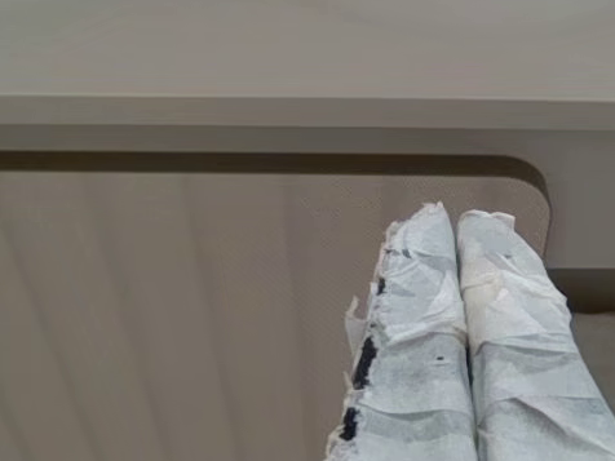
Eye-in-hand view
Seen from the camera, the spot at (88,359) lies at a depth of 47.6 cm.
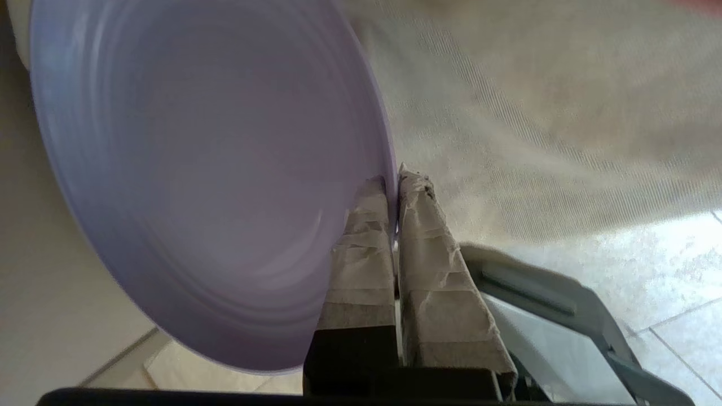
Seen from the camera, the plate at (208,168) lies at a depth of 21.3 cm.
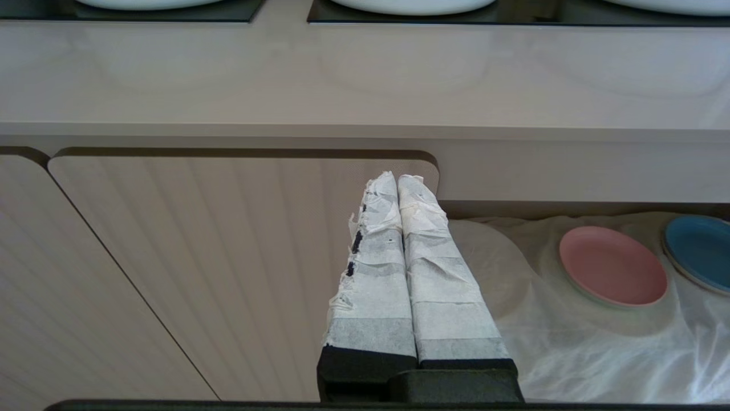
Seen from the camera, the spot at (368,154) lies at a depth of 38.2 cm.
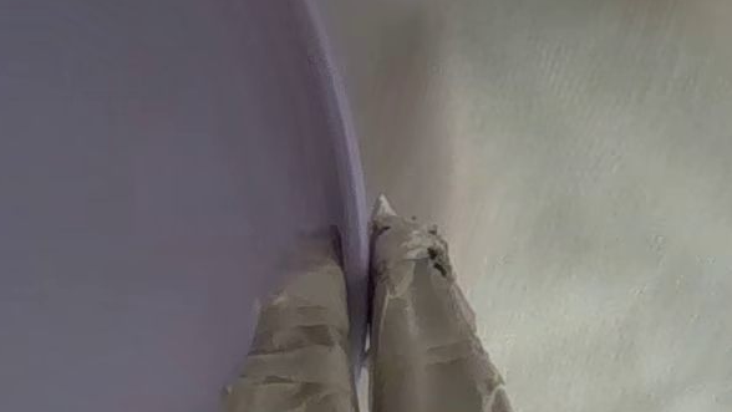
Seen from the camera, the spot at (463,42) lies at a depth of 14.2 cm.
